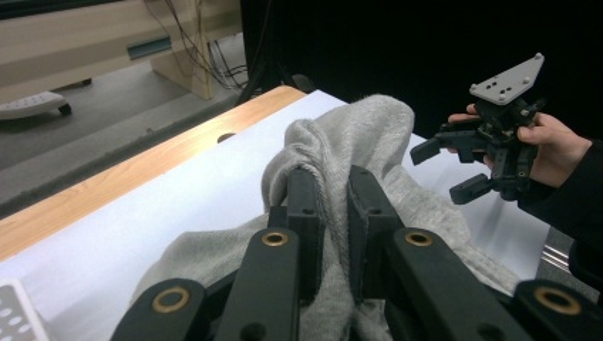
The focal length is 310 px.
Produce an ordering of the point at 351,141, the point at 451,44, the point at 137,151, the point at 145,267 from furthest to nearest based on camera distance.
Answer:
the point at 137,151 > the point at 451,44 > the point at 145,267 > the point at 351,141

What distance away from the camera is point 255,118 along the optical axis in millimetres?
656

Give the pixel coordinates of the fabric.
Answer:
(356, 142)

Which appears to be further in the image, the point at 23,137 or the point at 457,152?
the point at 23,137

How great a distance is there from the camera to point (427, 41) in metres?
1.100

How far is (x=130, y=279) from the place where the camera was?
355mm

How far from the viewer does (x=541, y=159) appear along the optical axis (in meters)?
0.348

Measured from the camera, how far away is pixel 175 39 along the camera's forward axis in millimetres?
1512

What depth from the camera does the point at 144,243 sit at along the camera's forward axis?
39.2 cm

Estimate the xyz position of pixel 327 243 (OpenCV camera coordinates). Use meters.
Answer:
(0.009, 0.023, 0.095)

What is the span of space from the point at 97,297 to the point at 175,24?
1459 millimetres

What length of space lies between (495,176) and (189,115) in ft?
5.548

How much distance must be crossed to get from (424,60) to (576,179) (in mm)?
938

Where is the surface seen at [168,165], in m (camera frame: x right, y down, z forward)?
(-0.228, -0.008, 0.533)

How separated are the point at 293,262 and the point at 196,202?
0.416m

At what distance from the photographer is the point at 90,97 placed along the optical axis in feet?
6.040

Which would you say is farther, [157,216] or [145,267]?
[157,216]

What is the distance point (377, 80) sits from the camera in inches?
51.91
